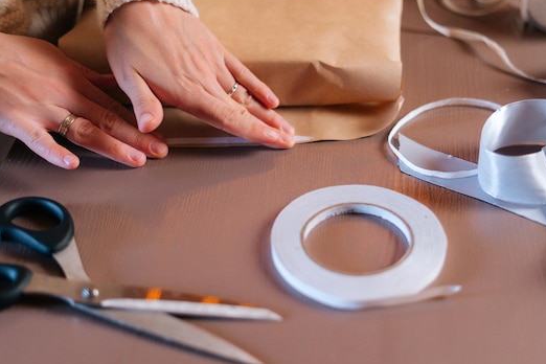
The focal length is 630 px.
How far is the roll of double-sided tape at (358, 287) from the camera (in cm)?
50.5
